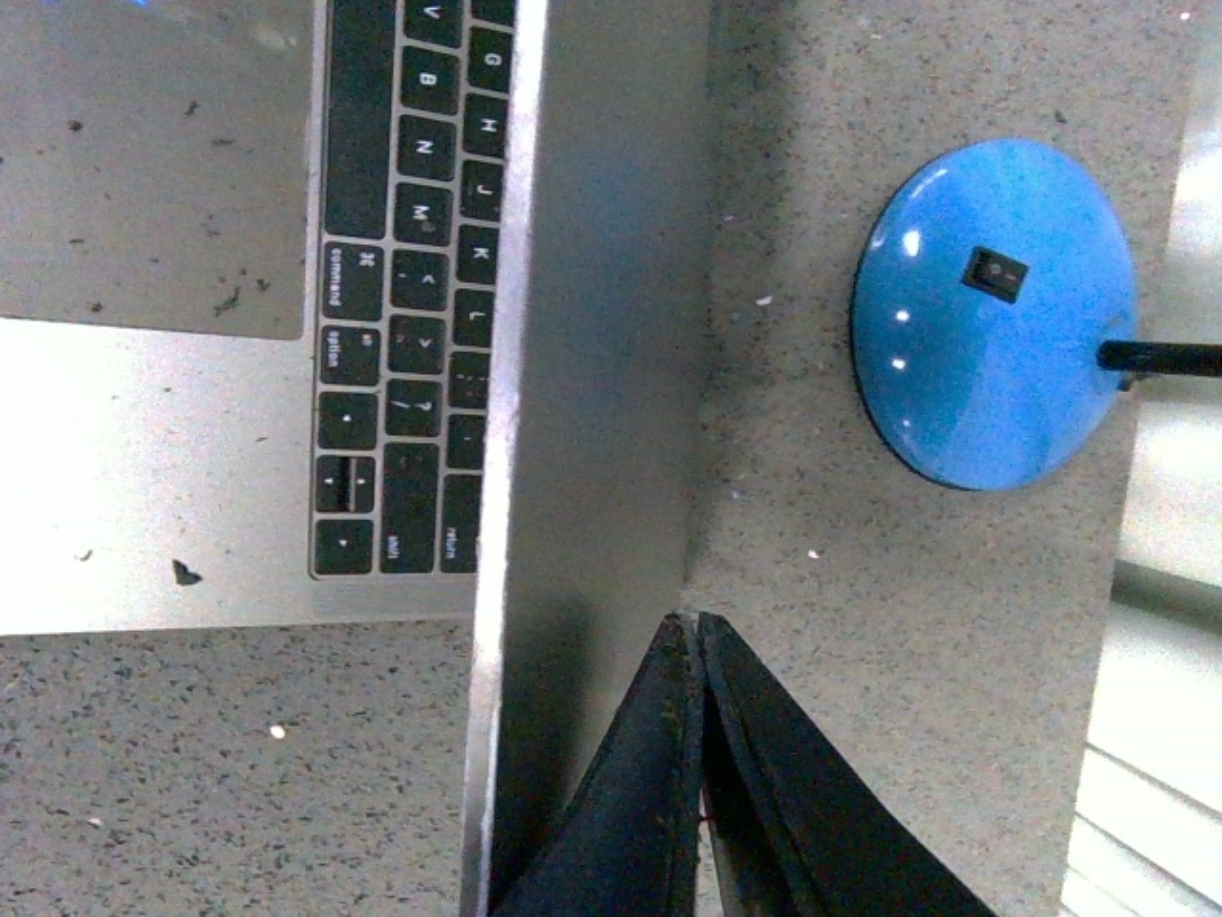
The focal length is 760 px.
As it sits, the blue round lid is 3.5 cm tall.
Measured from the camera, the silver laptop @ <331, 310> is 21.9 cm away.
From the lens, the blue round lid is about 27.2 cm away.
